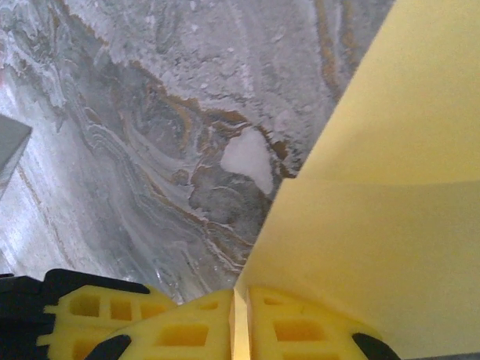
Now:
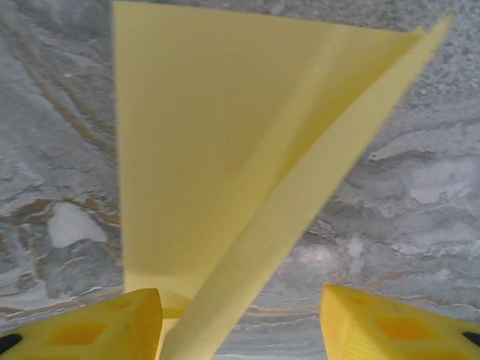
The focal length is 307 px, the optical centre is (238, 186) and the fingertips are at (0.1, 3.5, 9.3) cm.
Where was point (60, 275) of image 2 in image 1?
[208, 192]
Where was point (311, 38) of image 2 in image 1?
out of view
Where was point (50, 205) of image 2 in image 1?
[243, 124]
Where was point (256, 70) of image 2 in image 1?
out of view
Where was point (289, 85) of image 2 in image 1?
out of view
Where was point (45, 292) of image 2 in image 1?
[189, 198]
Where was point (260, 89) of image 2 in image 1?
out of view
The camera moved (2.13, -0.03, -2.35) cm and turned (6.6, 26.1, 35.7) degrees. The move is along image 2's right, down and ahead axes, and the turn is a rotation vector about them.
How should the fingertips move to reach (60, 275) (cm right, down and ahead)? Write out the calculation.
Same point in image 1: (208, 192)
Lens distortion: small, but the parallax is too slight for a reliable depth
Depth by eye ≈ 12.0 cm
Right of the camera = (x − centre x) × depth ÷ focal length = (60 − 238) × 12.0 ÷ 307 = -7.0 cm
Down from the camera = (y − centre y) × depth ÷ focal length = (275 − 186) × 12.0 ÷ 307 = 3.5 cm
From the fingertips = (right, down, depth) − fingertips = (-7.0, 3.5, 12.0) − (0.1, 3.5, 9.3) = (-7.1, 0.0, 2.7) cm
If I closed now, would that point be between the fingertips? no
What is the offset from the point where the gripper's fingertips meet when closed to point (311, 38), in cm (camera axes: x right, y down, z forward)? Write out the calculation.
Same point in image 1: out of view, so can't triangulate
Depth by eye ≈ 9.2 cm
Right of the camera = (x − centre x) × depth ÷ focal length = (311 − 238) × 9.2 ÷ 307 = 2.2 cm
Down from the camera = (y − centre y) × depth ÷ focal length = (38 − 186) × 9.2 ÷ 307 = -4.4 cm
From the fingertips = (right, down, depth) − fingertips = (2.2, -4.4, 9.2) − (0.1, 3.5, 9.3) = (2.1, -7.9, -0.1) cm
If I closed now, would that point be between the fingertips? no
